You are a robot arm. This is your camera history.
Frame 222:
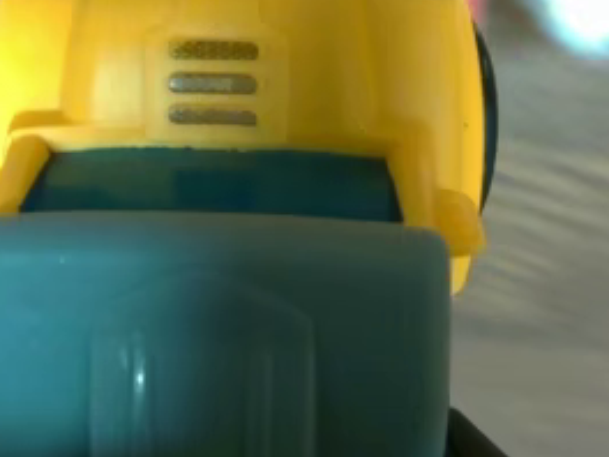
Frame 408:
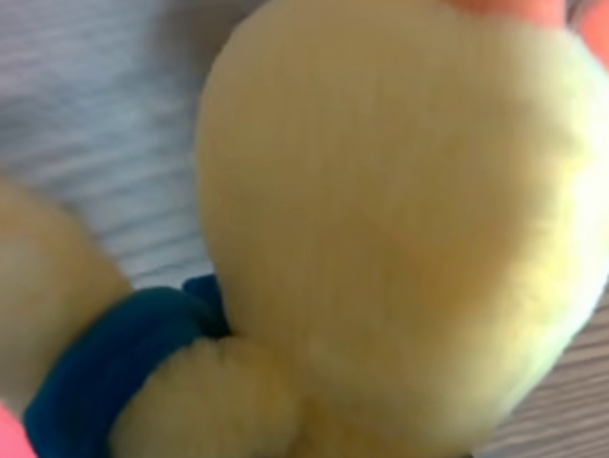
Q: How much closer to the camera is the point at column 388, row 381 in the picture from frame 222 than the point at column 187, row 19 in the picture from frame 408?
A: 9.7 cm
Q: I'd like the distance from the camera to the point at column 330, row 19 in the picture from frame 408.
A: 7.8 cm
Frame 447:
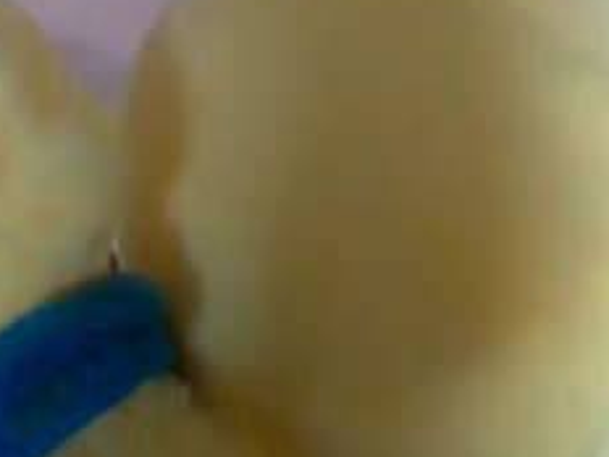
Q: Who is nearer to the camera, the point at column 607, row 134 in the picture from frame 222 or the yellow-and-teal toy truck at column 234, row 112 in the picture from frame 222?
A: the yellow-and-teal toy truck at column 234, row 112 in the picture from frame 222
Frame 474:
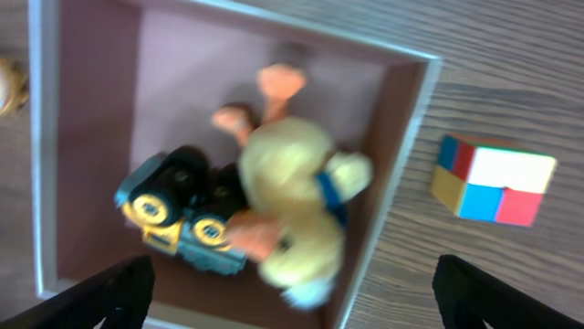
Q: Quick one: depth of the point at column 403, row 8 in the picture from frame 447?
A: 8.1 cm
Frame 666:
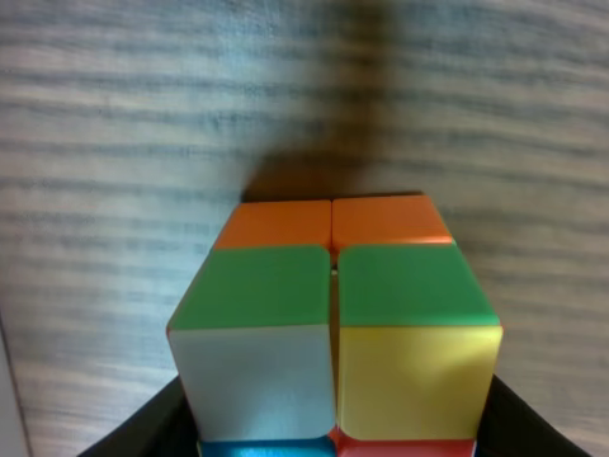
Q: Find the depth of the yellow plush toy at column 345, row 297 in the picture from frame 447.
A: 7.7 cm
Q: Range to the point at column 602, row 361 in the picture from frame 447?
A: 7.6 cm
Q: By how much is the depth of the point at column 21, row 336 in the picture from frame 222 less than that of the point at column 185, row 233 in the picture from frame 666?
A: 5.5 cm
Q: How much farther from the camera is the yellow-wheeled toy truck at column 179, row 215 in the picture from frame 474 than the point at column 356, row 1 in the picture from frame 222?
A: 12.9 cm
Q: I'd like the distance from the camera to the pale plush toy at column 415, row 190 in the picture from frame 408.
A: 6.9 cm
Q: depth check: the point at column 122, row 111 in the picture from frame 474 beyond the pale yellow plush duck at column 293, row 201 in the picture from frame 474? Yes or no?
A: yes
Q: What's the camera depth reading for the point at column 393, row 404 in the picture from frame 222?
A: 6.4 cm
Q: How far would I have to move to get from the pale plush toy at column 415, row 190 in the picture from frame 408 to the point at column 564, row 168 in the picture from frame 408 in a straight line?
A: 2.0 cm
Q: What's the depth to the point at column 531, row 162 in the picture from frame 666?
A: 10.0 cm
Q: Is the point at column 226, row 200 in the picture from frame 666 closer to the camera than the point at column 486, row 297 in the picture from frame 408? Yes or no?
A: no
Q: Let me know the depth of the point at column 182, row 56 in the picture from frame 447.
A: 8.5 cm
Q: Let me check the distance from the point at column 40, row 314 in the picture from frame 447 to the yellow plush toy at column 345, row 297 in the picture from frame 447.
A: 2.7 cm
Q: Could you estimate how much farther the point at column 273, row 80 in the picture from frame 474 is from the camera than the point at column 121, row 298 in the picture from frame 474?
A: 12.2 cm
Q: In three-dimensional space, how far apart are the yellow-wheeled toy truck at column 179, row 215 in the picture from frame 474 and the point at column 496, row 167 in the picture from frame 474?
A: 21.0 cm
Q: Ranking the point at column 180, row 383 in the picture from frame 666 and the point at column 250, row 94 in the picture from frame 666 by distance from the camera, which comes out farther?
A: the point at column 250, row 94 in the picture from frame 666
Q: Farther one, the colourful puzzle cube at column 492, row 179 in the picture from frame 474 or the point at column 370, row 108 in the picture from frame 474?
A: the point at column 370, row 108 in the picture from frame 474
